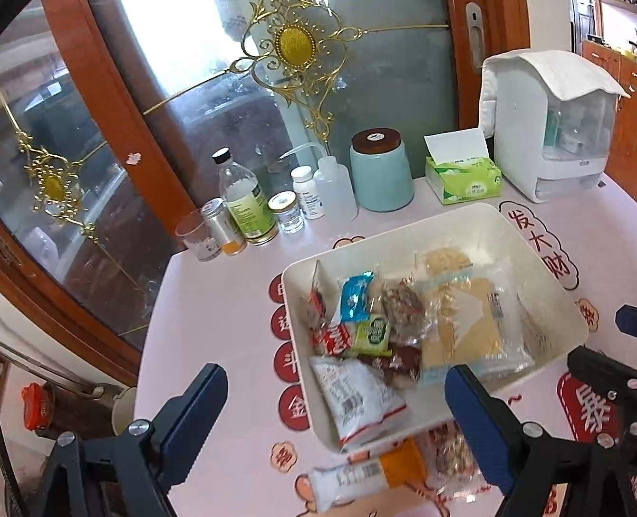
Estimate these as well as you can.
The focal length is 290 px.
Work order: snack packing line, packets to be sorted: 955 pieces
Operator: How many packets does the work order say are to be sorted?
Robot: The work order says 955 pieces are to be sorted.
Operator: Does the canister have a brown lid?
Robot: Yes, its lid is brown.
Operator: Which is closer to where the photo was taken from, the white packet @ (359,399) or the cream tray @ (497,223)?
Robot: the white packet
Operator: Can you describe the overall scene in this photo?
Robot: A pale pink table with red printed designs holds a shallow tray of packaged snacks, with bottles, jars and a tissue pack arranged behind it. Dark gripper jaws with blue pads reach in from the lower corners. Behind the table are wood-framed glass panels with ornate gold decorations.
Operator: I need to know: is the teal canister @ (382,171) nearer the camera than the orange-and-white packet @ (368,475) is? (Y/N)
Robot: N
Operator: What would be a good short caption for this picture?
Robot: Robot grippers beside a tray of snacks
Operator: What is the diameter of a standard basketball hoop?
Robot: 18 inches, about 46 cm
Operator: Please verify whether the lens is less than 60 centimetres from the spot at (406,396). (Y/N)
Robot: Y
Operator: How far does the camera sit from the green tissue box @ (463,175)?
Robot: about 46.8 centimetres
